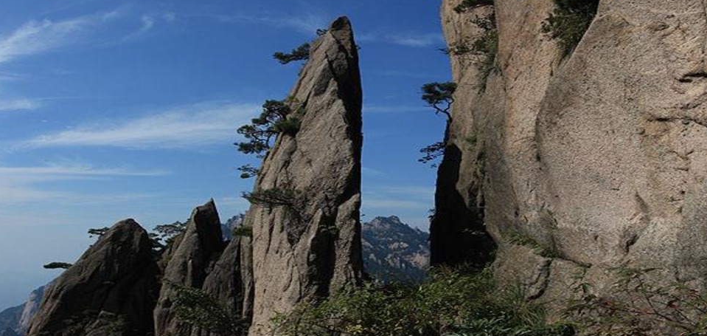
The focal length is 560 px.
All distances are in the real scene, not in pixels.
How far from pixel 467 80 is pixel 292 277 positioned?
1466 cm

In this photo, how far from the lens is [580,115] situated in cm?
1434

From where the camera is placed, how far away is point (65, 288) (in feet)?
105

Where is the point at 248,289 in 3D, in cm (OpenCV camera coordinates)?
(-537, 619, 2811)

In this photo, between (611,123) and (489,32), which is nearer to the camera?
(611,123)

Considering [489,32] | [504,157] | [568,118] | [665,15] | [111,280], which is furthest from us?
[111,280]

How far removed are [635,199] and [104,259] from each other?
30.2 meters

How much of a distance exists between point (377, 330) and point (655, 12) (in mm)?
9902

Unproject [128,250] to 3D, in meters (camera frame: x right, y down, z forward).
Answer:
(-13.98, 5.13, 34.06)

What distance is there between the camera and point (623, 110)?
13.1 meters

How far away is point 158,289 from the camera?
33547 millimetres

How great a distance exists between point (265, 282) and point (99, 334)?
11821 millimetres

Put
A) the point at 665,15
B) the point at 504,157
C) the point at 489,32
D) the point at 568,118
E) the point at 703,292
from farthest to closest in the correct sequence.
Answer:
the point at 489,32
the point at 504,157
the point at 568,118
the point at 665,15
the point at 703,292

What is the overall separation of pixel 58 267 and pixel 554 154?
34799mm

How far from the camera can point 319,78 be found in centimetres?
2872

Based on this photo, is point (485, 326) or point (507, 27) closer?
point (485, 326)

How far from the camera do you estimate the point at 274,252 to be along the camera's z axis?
2552 cm

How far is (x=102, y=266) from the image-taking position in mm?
33047

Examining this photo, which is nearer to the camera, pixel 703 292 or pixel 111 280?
pixel 703 292

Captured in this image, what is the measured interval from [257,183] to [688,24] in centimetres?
2337

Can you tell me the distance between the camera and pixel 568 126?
48.4ft

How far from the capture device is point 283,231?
24843mm

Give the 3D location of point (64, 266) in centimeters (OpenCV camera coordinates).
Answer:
(-1980, 672, 3739)
